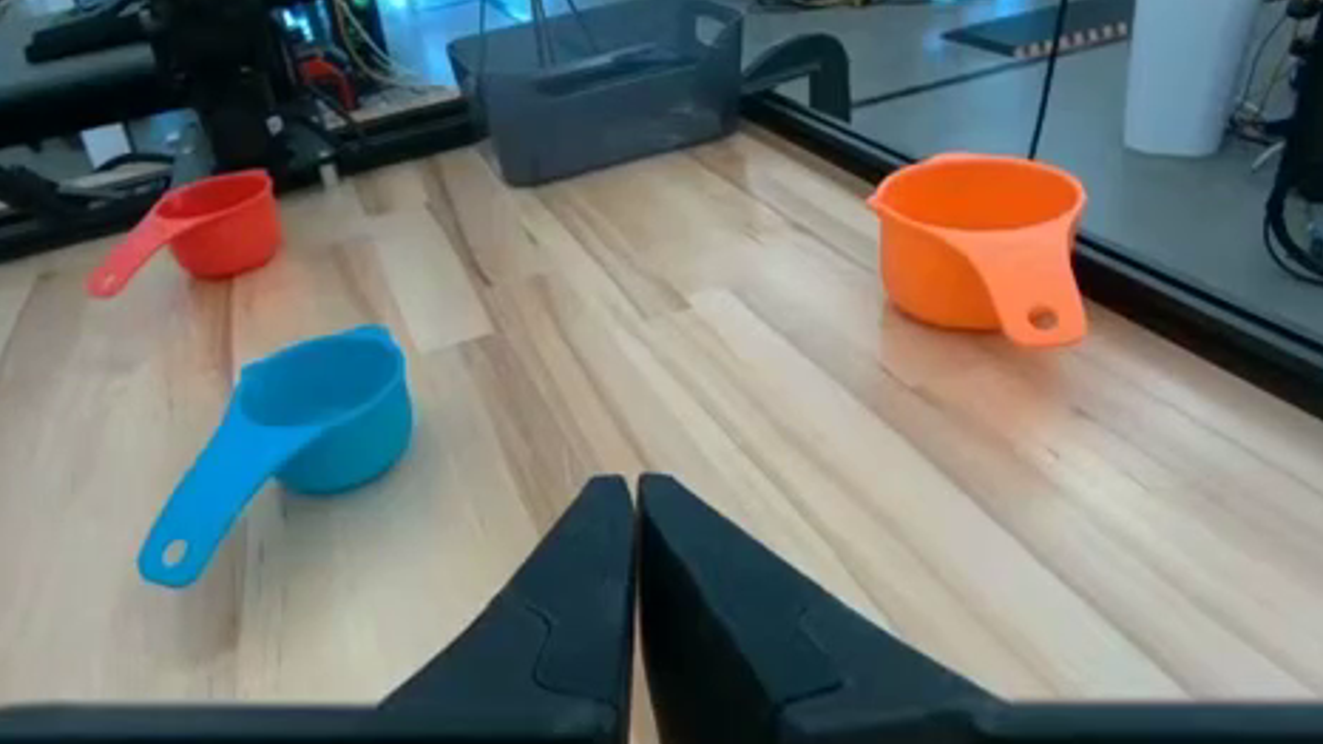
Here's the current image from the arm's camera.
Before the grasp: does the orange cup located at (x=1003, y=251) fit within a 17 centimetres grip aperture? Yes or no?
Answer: Yes
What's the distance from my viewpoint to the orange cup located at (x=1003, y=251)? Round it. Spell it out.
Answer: Thirty-six centimetres
